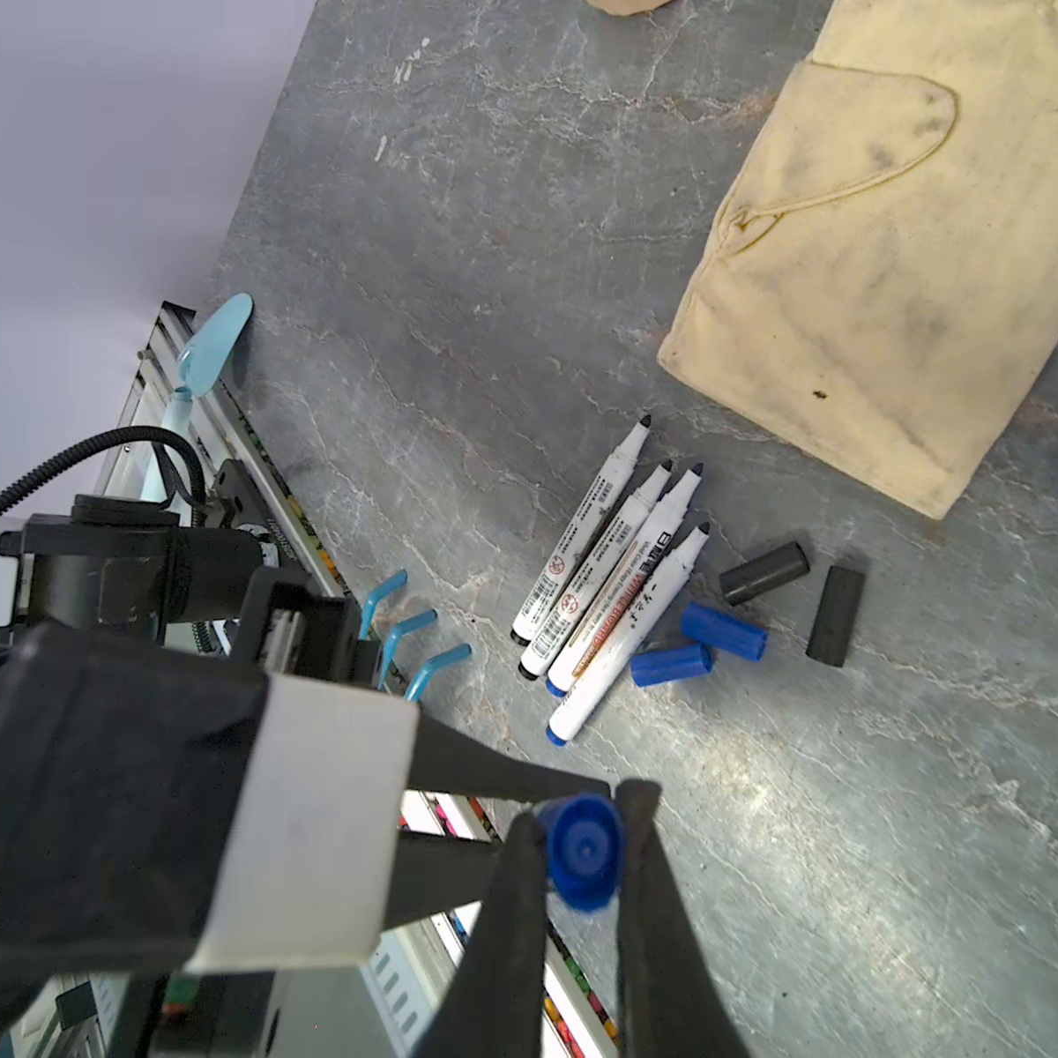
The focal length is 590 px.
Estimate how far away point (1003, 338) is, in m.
0.20
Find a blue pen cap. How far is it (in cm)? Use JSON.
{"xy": [657, 666], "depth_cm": 25.8}
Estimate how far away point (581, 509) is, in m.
0.28
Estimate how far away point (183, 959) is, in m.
0.06
